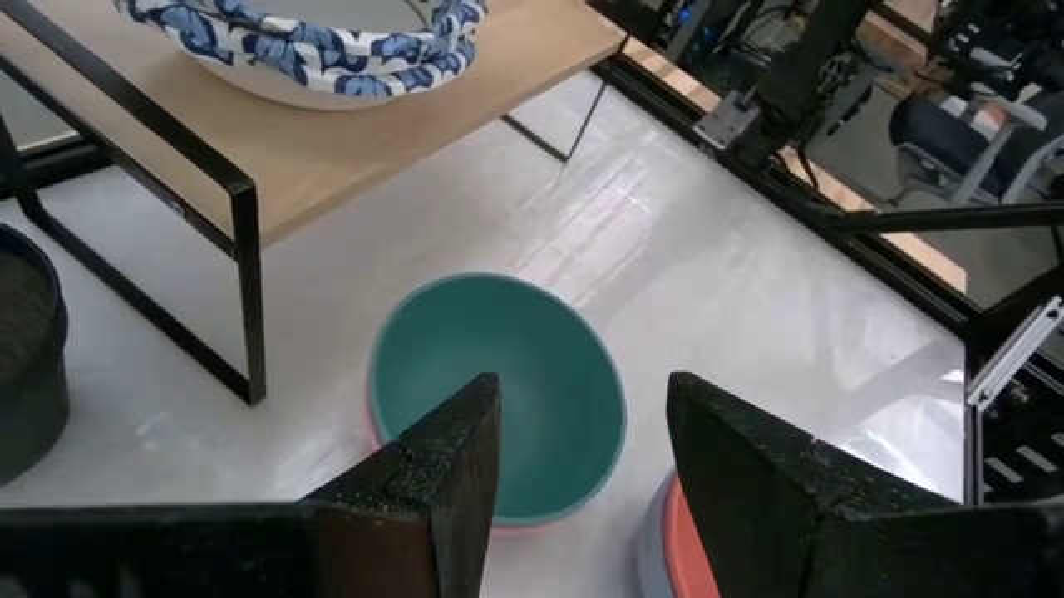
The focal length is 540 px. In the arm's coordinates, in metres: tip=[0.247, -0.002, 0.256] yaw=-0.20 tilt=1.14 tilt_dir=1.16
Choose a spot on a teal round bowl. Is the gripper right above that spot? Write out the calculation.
Teal round bowl: pixel (477, 323)
Where the gripper would land: below the picture
Error right in the picture ~ 0.023 m
Error up in the picture ~ 0.161 m
Picture right, in the arm's axes = (cos(yaw), sin(yaw)) = (cos(-0.20), sin(-0.20)) = (0.980, -0.199)
Picture up, in the arm's axes = (-sin(yaw), cos(yaw)) = (0.199, 0.980)
Move = error right * picture right + error up * picture up = 0.023 * (0.980, -0.199) + 0.161 * (0.199, 0.980) = (0.055, 0.153) m
Goal = tip + move = (0.247, -0.002) + (0.055, 0.153) = (0.302, 0.151) m
Length of the move = sqrt(0.055**2 + 0.153**2) = 0.163 m
Lined up (within 0.02 m)? 0.163 >= 0.02, so no
